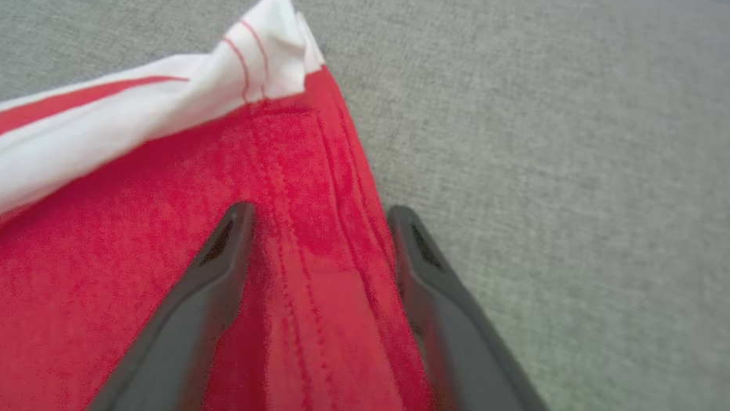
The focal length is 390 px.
distance from camera to the surface at (186, 137): 102 mm
the surface at (186, 137) → the surface at (10, 12) length: 90 mm
the surface at (14, 390)-to-surface at (650, 169) depth gap: 34 mm
the surface at (235, 244) z distance from camera: 84 mm
the surface at (78, 389) distance from the surface at (475, 205): 103 mm
the surface at (475, 205) depth from viewpoint: 103 mm
estimated depth of the surface at (78, 389): 78 mm
the surface at (14, 390) distance from the surface at (235, 244): 59 mm
